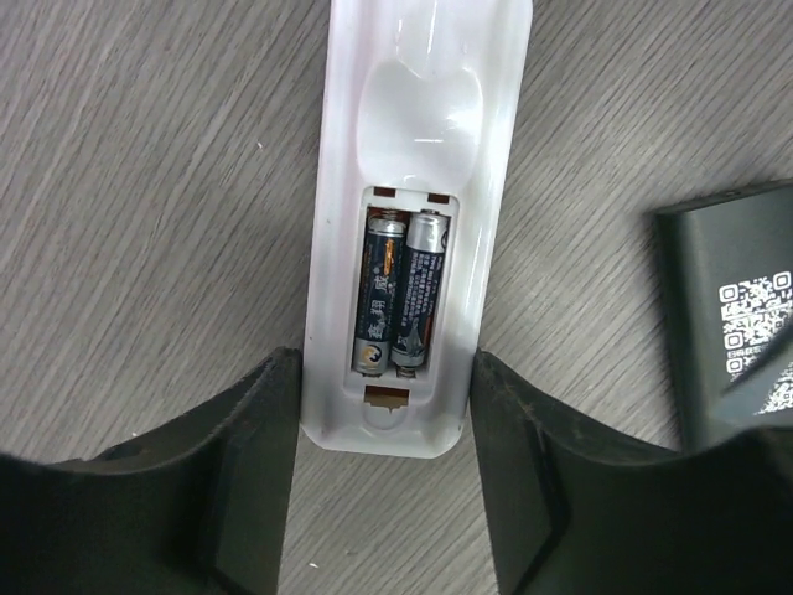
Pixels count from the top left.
Before I go further, how long is the dark battery at (384, 244)? (Unit: m) Round it. Format: JSON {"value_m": 0.04}
How far does the camera sit from the dark battery at (384, 244)? (Unit: m) Round it. Format: JSON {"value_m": 0.12}
